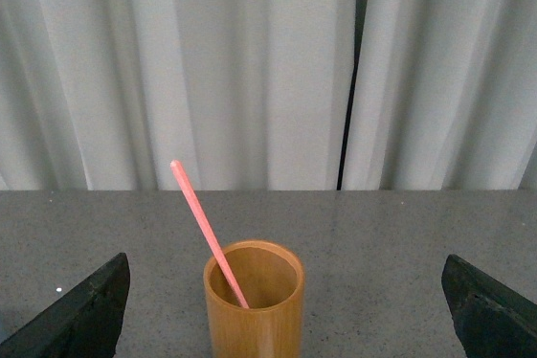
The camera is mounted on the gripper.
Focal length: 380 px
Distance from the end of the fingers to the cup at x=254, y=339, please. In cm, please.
21
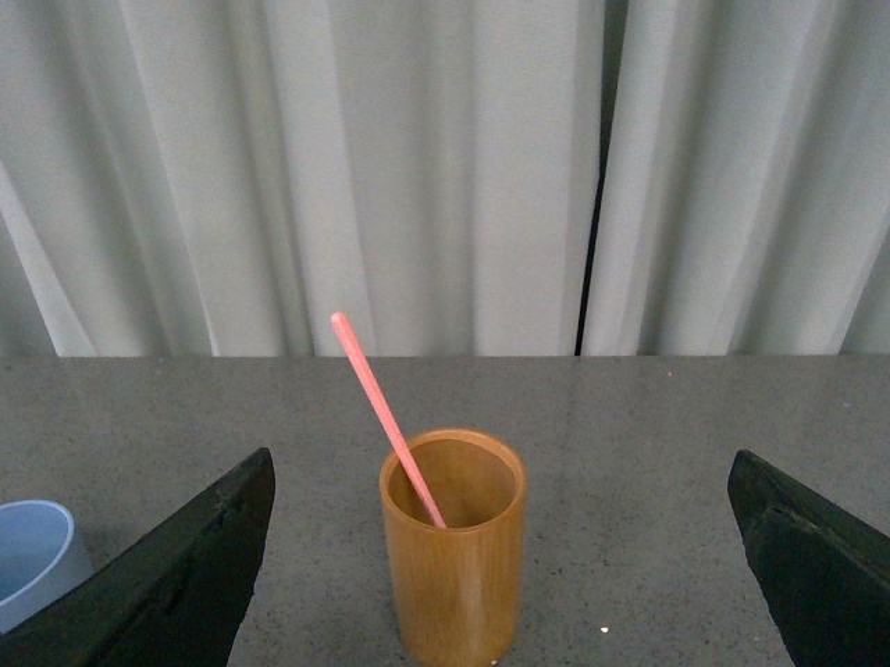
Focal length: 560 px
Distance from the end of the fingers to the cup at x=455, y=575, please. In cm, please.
22
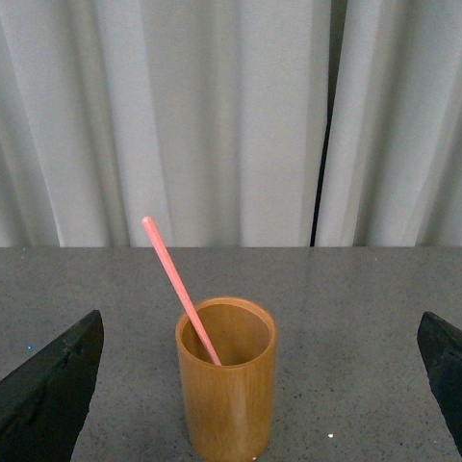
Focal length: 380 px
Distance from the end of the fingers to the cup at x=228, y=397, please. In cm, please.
22
